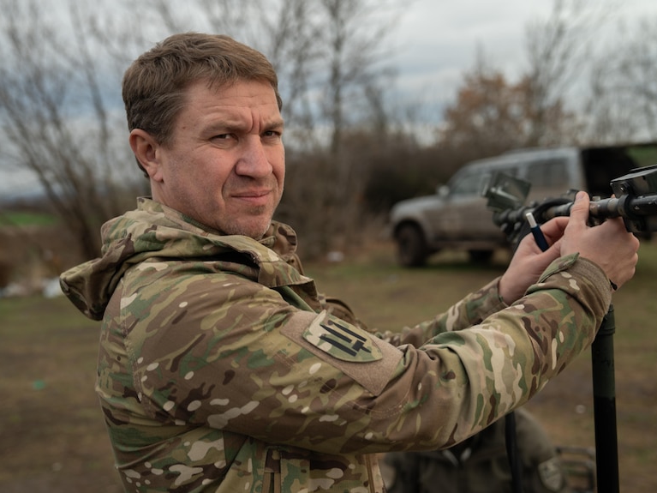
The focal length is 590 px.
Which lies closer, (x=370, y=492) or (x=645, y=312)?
(x=370, y=492)

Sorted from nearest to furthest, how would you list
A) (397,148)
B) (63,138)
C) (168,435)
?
1. (168,435)
2. (63,138)
3. (397,148)

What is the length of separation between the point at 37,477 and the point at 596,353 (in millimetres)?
3725

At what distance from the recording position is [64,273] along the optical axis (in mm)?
1509

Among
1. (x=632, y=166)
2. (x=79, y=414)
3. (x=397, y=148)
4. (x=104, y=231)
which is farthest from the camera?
(x=397, y=148)

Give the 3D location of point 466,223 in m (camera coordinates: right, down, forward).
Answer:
(2.50, -0.42, 10.70)

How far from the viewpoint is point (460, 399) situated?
3.76 feet

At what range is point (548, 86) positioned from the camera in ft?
63.2

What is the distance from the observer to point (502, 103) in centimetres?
2241

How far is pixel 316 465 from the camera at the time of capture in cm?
126

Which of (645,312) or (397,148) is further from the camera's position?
(397,148)

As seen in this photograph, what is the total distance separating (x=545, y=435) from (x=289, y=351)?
189 cm

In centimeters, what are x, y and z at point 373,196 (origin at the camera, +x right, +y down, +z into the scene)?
(143, -159, 1891)

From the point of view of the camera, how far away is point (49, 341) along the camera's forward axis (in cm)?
736

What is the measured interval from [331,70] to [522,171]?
592cm

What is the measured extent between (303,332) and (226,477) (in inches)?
13.4

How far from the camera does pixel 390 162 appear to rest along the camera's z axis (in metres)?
19.4

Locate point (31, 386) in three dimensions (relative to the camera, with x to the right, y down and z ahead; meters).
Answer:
(-2.83, 1.33, 5.70)

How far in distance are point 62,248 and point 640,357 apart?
485 inches

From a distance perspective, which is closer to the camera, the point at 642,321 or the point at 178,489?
the point at 178,489

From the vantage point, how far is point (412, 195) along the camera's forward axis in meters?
18.9

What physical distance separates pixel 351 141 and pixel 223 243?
48.7 ft

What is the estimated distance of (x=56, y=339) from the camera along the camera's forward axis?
7431 millimetres
